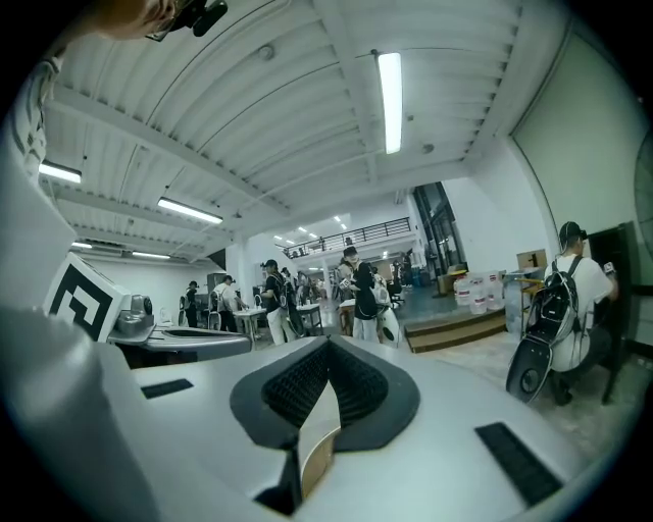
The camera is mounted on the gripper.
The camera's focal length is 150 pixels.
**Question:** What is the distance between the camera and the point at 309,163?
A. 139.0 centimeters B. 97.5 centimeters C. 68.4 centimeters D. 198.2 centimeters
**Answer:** D. 198.2 centimeters

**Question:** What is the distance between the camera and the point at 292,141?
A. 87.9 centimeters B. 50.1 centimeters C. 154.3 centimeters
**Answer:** C. 154.3 centimeters

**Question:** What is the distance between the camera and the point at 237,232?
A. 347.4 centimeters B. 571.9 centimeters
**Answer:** A. 347.4 centimeters

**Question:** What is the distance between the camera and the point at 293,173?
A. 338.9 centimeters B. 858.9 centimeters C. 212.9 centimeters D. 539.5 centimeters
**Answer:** C. 212.9 centimeters

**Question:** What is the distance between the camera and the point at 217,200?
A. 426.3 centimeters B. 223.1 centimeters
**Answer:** B. 223.1 centimeters

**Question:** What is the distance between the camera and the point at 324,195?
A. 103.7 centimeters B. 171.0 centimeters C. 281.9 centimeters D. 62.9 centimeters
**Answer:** C. 281.9 centimeters

